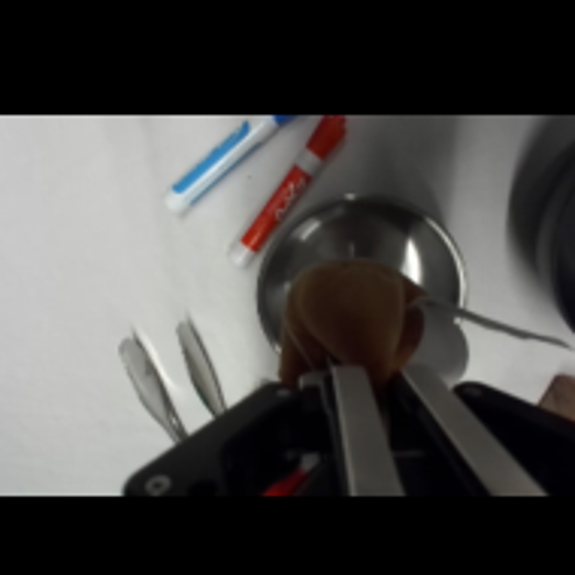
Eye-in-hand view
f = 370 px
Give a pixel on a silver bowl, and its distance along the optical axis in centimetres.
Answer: (431, 258), 26 cm
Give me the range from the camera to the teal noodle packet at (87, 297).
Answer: Not in frame.
